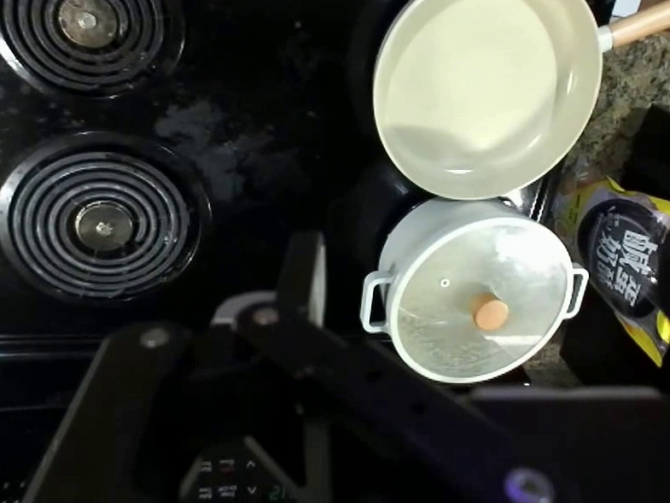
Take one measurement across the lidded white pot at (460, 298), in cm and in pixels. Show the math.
Real size ~ 26.3 cm
Edge pixels: (395, 226), (539, 349)
Apparent size = sqrt((539 - 395)**2 + (349 - 226)**2) = 189 px
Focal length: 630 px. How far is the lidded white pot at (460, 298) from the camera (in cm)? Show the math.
Depth = focal length * real size / apparent size = 630 * 26.3 / 189 = 87.7 cm
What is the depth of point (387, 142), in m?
0.766
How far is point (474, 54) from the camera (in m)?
0.766
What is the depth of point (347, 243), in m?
0.860
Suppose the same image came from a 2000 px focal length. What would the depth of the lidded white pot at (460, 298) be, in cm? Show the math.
Depth = focal length * real size / apparent size = 2000 * 26.3 / 189 = 278.3 cm
